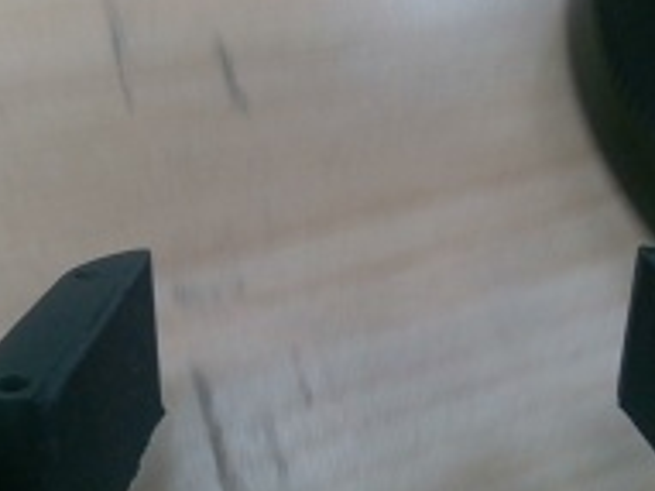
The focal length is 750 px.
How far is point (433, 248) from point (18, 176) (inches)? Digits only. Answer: 3.0
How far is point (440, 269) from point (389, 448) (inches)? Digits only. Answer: 1.3
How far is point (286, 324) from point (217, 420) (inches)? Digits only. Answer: 0.8
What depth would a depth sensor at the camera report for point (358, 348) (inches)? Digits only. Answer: 4.9
